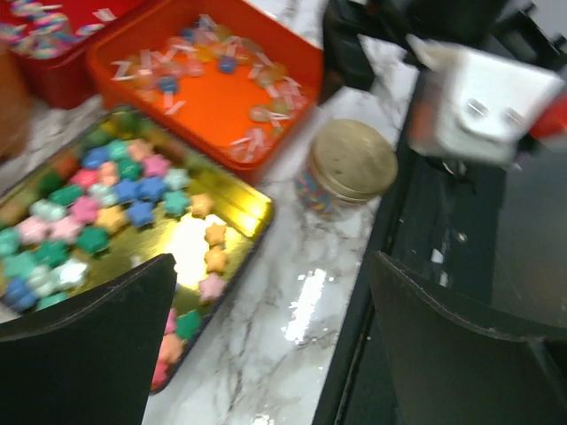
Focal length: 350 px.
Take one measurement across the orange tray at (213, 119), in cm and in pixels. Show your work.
True span ≈ 19.3 cm
Opposite edges: (122, 27), (303, 121)
Apparent span = √((303 - 122)² + (121 - 27)²) = 204 px
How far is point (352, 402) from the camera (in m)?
0.297
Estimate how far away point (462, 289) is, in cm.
36.9
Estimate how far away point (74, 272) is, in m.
0.262
